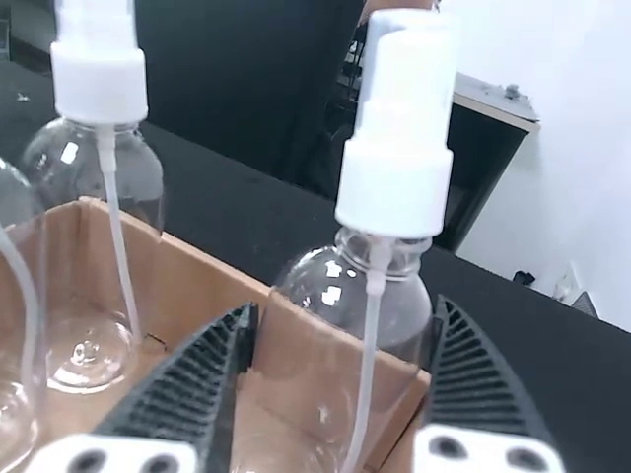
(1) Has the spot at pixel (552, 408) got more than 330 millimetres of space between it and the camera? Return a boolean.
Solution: False
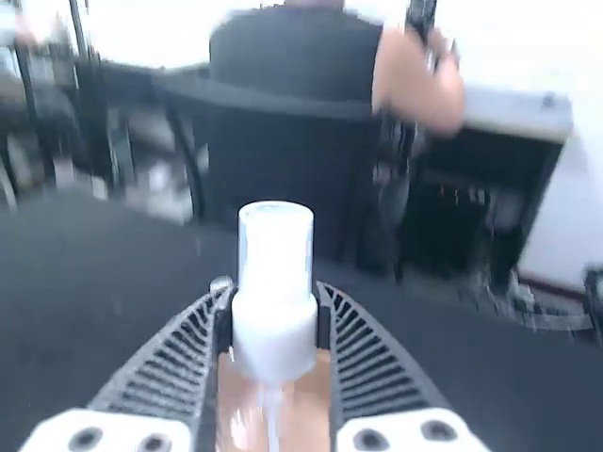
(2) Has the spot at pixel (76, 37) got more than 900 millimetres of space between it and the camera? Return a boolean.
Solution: True
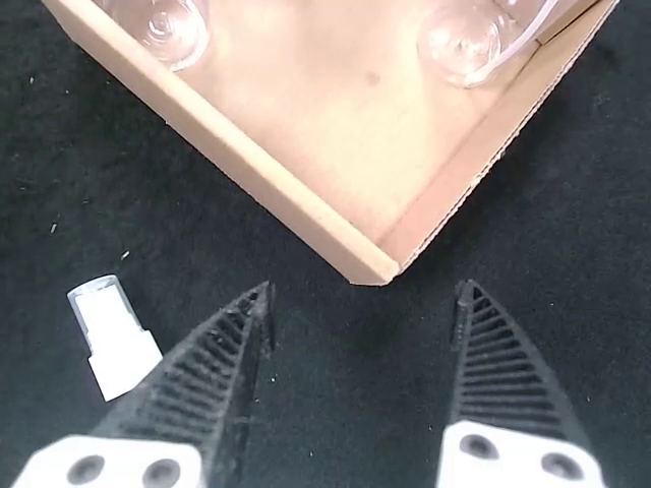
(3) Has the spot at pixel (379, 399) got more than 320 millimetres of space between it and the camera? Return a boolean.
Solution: False
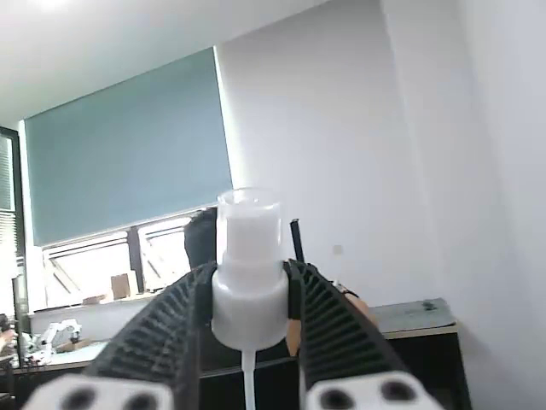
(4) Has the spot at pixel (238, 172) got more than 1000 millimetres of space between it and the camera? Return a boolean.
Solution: True
